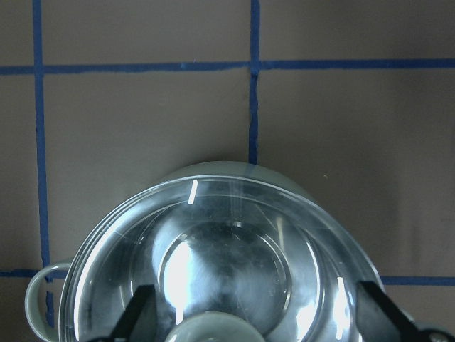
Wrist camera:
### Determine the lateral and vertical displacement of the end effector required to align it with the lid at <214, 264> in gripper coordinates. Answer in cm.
2.8 left, 6.0 down

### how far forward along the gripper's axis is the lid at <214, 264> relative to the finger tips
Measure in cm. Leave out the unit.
17.9

